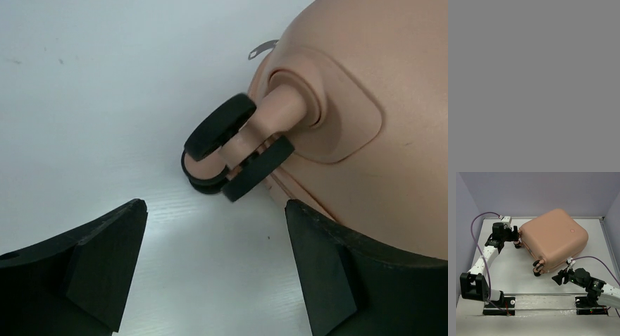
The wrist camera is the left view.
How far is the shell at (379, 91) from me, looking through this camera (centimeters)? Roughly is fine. ~15 cm
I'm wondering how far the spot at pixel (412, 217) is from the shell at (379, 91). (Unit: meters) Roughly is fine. ~0.08 m
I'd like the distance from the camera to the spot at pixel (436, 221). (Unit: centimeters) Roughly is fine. ~15 cm
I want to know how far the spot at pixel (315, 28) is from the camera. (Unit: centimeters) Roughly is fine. ~16 cm
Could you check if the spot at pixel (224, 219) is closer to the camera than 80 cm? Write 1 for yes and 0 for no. 1
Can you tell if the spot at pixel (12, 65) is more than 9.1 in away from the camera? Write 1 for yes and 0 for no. 1
